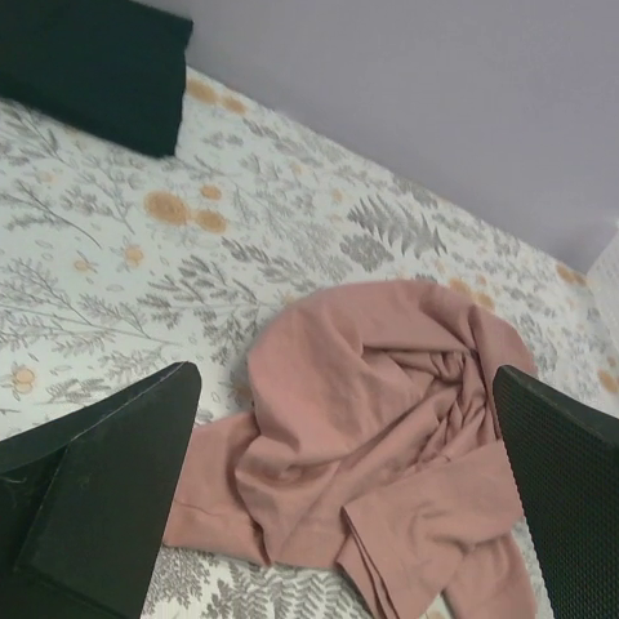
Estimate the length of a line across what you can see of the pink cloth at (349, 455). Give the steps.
True size ~ 24.5 cm
Edge pixels: (349, 285), (349, 575)
Apparent size = 575 - 285 = 290 px
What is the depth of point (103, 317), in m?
0.361
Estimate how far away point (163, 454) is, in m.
0.123
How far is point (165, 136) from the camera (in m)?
0.481
